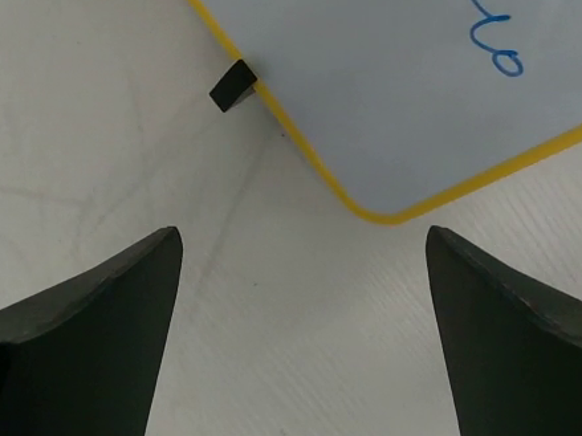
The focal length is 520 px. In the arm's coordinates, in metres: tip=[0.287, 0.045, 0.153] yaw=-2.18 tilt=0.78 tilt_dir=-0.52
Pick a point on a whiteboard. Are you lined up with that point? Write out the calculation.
Whiteboard: pixel (439, 16)
Where the gripper would land, going straight down: (327, 188)
Offset right in the picture: about 0.046 m
Offset up in the picture: about 0.075 m
Picture right, in the arm's axes = (cos(yaw), sin(yaw)) = (cos(-2.18), sin(-2.18)) = (-0.572, -0.820)
Picture up, in the arm's axes = (-sin(yaw), cos(yaw)) = (0.820, -0.572)
Move = offset right * picture right + offset up * picture up = 0.046 * (-0.572, -0.820) + 0.075 * (0.820, -0.572) = (0.035, -0.081) m
New position = tip + move = (0.287, 0.045) + (0.035, -0.081) = (0.322, -0.036) m
Distance to move = sqrt(0.035^2 + (-0.081)^2) = 0.088 m
Lined up (within 0.02 m)? 0.088 >= 0.02, so no
